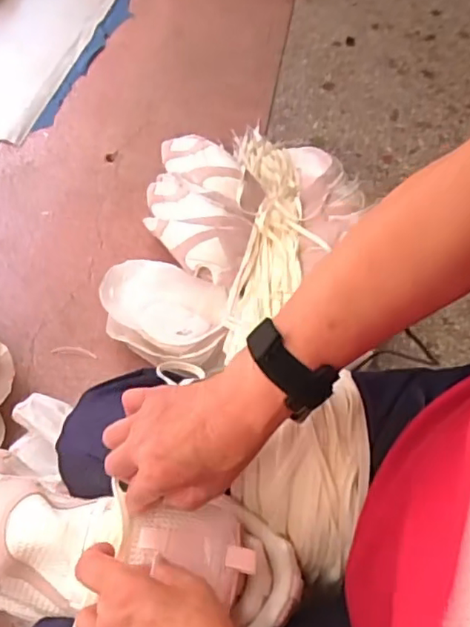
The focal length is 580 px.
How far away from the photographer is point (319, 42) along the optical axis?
1.29m

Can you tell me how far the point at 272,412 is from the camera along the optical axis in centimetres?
35.3

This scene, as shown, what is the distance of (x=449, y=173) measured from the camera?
313mm

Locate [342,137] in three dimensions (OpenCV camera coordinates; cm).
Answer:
(21.5, -35.7, 118.4)

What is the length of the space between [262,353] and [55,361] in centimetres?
65.6

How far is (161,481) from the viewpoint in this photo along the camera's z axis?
0.37m

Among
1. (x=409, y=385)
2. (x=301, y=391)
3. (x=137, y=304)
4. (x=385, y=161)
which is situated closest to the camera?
(x=301, y=391)

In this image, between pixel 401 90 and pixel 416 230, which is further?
pixel 401 90

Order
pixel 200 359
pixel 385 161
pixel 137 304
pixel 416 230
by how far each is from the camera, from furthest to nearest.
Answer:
pixel 385 161
pixel 137 304
pixel 200 359
pixel 416 230

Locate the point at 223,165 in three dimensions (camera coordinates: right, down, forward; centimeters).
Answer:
(-2.0, -23.8, 93.4)

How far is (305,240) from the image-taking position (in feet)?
2.88

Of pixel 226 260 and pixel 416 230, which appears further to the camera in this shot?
pixel 226 260

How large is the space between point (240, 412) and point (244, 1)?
1269 millimetres

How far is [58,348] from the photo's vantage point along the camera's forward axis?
93.3 centimetres

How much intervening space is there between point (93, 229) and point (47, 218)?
0.09 m

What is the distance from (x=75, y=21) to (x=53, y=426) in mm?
1126

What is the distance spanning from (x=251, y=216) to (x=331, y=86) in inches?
19.31

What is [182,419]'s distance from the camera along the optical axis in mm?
376

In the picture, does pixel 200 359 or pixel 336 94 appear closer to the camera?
pixel 200 359

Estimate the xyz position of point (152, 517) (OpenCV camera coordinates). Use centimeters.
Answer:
(-6.0, 14.6, 42.1)

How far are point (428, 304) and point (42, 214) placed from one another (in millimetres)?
864

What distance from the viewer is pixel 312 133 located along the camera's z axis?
3.849ft

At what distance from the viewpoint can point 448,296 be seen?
1.090 feet
